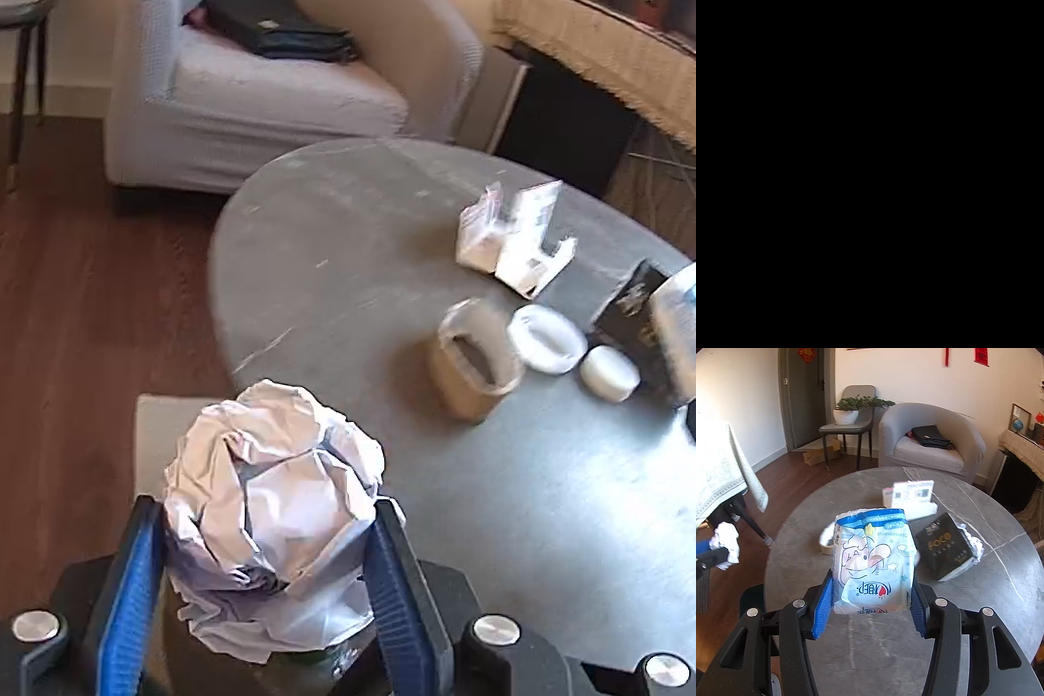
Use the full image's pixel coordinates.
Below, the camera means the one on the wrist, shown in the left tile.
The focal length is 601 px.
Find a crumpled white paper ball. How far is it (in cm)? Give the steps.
Pixel: (272, 492)
Opposite edges: (166, 513), (365, 531)
Span in the image = √((365 − 166)² + (531 − 513)²) = 200 px
Real span ≈ 3.8 cm
Depth = focal length × real span ÷ span in the image = 601 × 3.8 ÷ 200 = 11.4 cm
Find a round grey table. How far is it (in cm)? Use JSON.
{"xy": [608, 525], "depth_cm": 21.0}
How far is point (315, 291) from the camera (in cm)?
28.0
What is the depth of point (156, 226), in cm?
125.2
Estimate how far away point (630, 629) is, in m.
0.174
